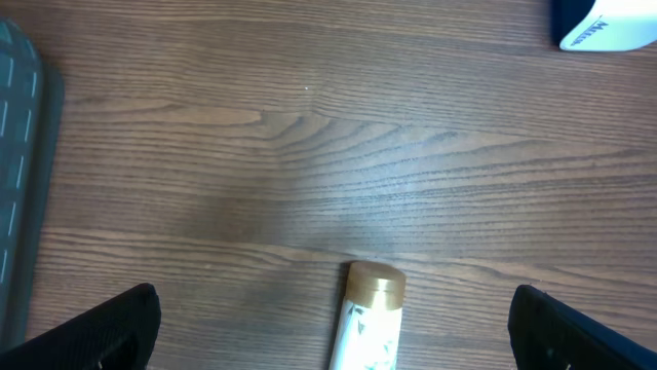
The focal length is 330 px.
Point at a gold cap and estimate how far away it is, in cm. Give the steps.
Location: (375, 281)
Endpoints: (347, 281), (404, 290)
Size in the image = √((404 − 347)² + (290 − 281)²) = 58 px
True size ≈ 4.6 cm
Depth = focal length × true size ÷ size in the image = 330 × 4.6 ÷ 58 = 26.2 cm
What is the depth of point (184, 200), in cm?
30.4
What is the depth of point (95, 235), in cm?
29.9
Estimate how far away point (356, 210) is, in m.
0.309
